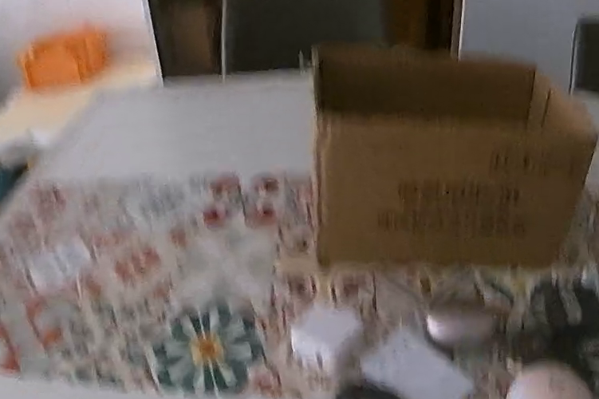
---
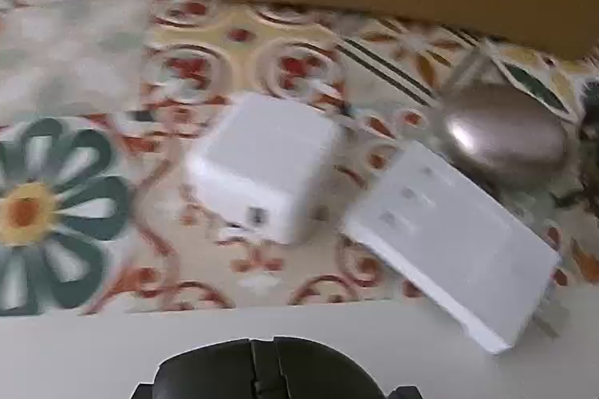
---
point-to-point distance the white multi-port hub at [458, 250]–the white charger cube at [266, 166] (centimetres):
7.3
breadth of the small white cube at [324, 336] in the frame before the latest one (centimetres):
5.1
